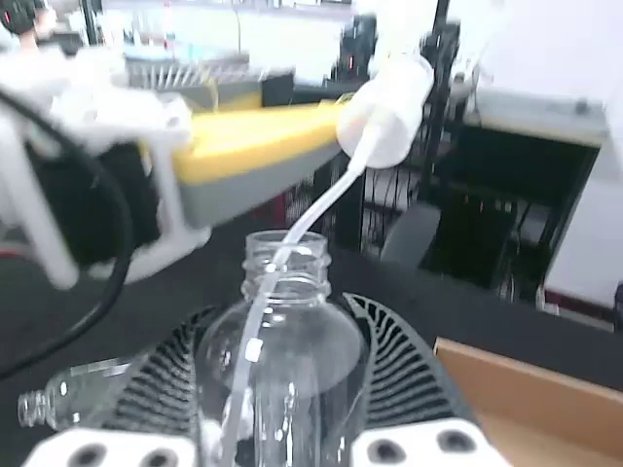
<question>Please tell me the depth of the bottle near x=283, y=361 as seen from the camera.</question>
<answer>The camera is 0.101 m from the bottle near x=283, y=361.</answer>
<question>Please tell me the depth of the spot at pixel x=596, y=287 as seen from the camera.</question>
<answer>The camera is 1.743 m from the spot at pixel x=596, y=287.</answer>
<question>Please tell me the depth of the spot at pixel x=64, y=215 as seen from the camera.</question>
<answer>The camera is 0.111 m from the spot at pixel x=64, y=215.</answer>
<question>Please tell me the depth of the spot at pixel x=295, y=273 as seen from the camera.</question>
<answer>The camera is 0.108 m from the spot at pixel x=295, y=273.</answer>
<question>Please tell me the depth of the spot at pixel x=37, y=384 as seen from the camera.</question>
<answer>The camera is 0.374 m from the spot at pixel x=37, y=384.</answer>
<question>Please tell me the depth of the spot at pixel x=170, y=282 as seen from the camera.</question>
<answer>The camera is 0.509 m from the spot at pixel x=170, y=282.</answer>
